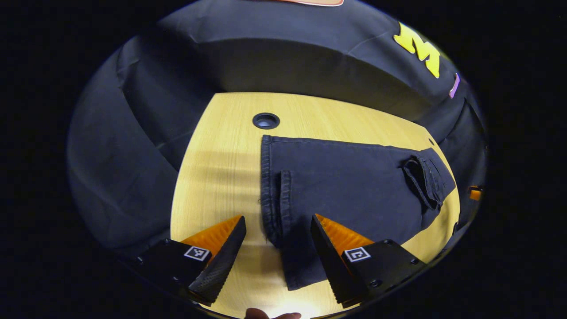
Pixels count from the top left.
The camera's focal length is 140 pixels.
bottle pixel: Not in the image.
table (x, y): 212,146
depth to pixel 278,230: 0.15 meters.
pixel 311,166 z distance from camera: 0.22 meters.
